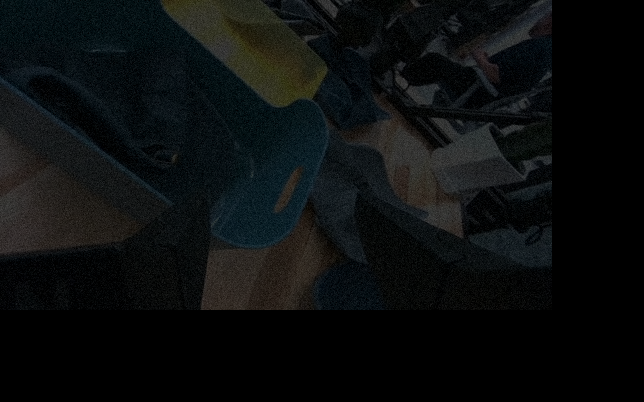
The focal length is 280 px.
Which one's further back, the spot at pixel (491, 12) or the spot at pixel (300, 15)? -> spot at pixel (491, 12)
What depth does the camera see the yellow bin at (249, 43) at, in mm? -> 481
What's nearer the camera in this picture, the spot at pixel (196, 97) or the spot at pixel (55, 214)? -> spot at pixel (55, 214)
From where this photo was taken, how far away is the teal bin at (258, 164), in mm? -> 353
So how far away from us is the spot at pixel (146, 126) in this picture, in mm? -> 276
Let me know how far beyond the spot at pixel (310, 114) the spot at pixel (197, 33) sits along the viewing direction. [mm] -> 118
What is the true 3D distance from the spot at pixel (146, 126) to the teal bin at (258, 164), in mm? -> 137
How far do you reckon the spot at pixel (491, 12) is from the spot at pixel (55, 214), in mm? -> 2051
